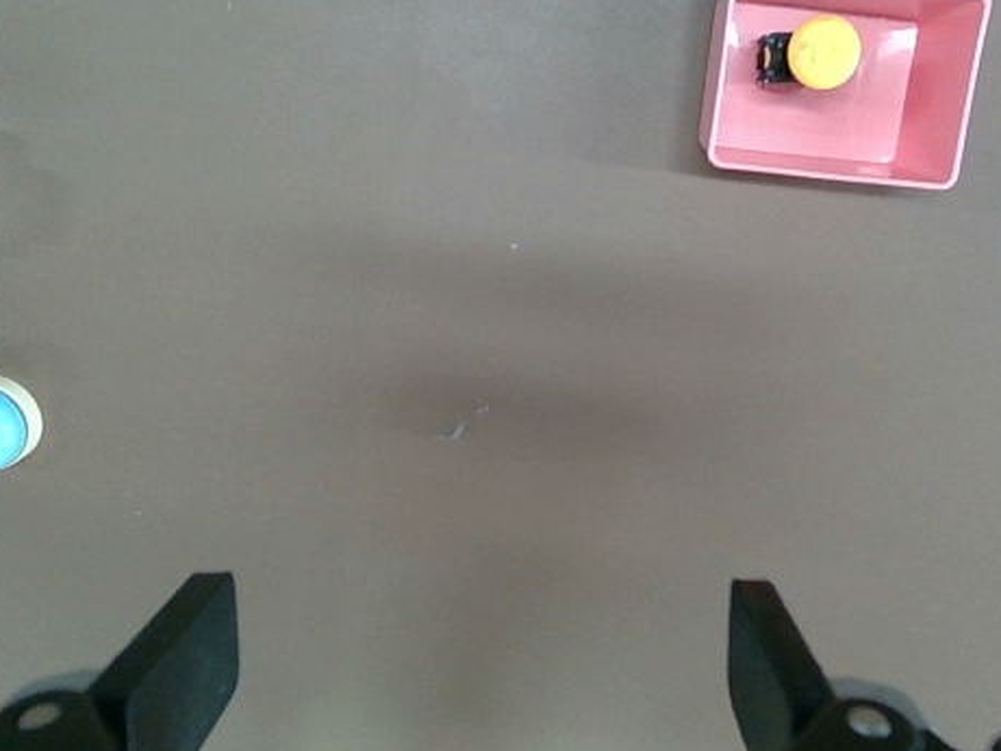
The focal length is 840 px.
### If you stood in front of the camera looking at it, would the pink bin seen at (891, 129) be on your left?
yes

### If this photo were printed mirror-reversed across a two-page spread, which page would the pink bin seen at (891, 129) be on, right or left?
left

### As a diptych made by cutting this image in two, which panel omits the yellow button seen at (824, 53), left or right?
left

